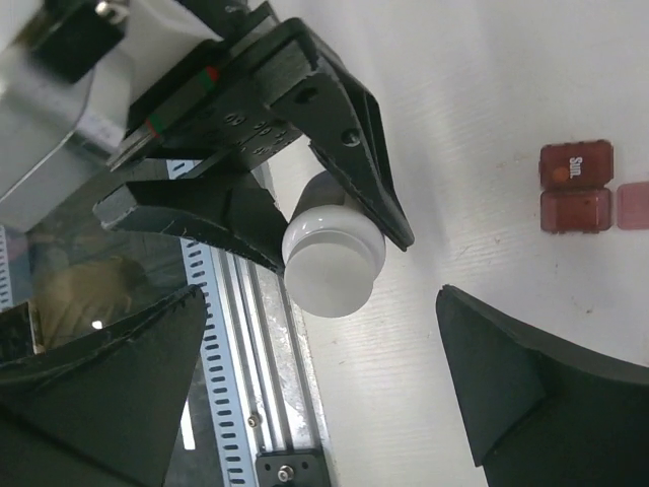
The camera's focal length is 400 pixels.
<question>Along the gripper's pointing direction, how far is the fingertip plane from the white bottle located at column 332, row 246, in centimetres?</question>
<answer>I'd say 2.3 centimeters.</answer>
